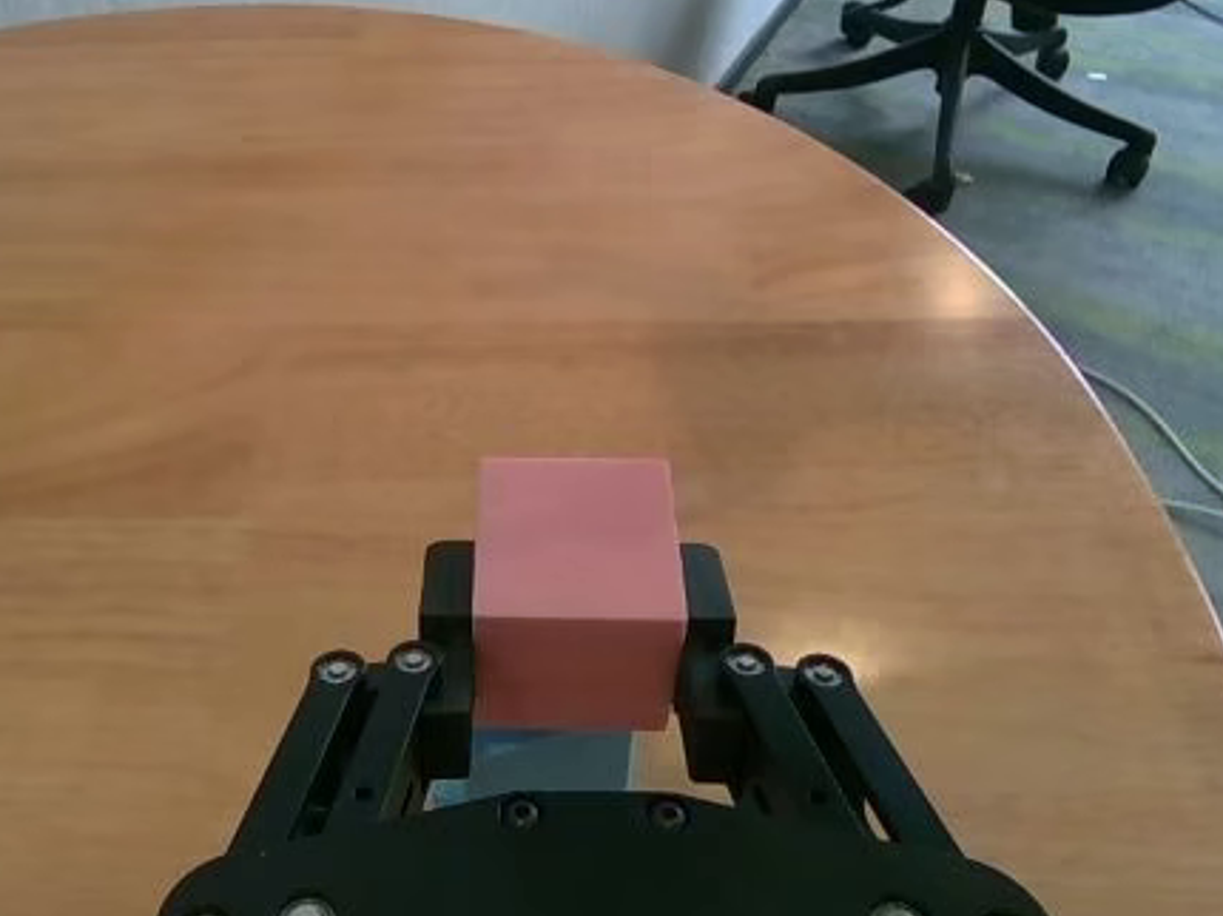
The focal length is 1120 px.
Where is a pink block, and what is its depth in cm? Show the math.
Location: (581, 584)
Endpoints: (578, 459), (578, 726)
Span in the image = 726 − 459 = 267 px
Actual span ≈ 3.8 cm
Depth = focal length × actual span ÷ span in the image = 1120 × 3.8 ÷ 267 = 15.9 cm
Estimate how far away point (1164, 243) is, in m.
1.614
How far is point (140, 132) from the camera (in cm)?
44.1
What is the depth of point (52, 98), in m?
0.462
